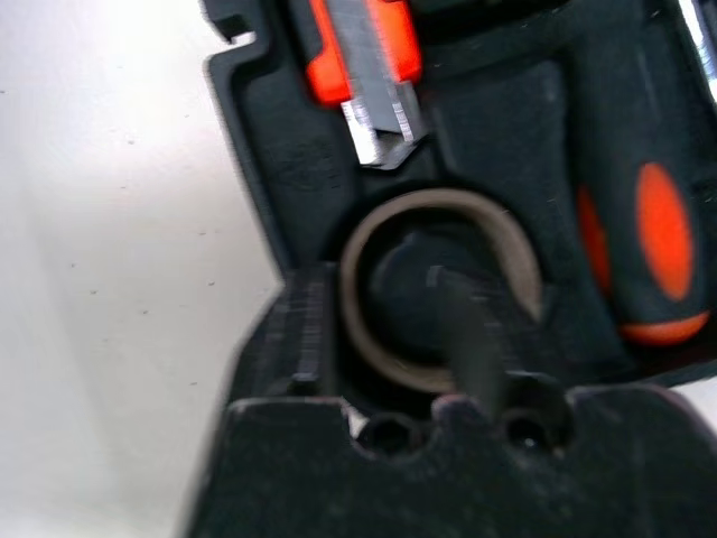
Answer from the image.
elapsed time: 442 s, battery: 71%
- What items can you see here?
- I can see a utility knife, a brownish ring that looks like a roll of tape, a black and orange handle, a black tray and a dark gripper.
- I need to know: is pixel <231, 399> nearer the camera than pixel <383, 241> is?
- Yes
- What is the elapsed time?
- 442 s
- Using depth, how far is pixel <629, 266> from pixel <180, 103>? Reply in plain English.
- About 129 millimeters apart.
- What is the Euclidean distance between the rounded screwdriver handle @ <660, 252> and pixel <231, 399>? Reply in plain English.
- That's roughly 101 millimeters.
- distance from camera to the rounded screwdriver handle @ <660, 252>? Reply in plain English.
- It's about 104 millimeters away.
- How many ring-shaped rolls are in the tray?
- There is one ring-shaped roll.
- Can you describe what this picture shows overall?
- A dark gripper reaches in from the bottom of the view toward a black molded tray of tools. The tray lies on a pale, speckled surface and has fitted spaces for its contents. The picture is somewhat blurry.
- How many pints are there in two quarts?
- Four pints
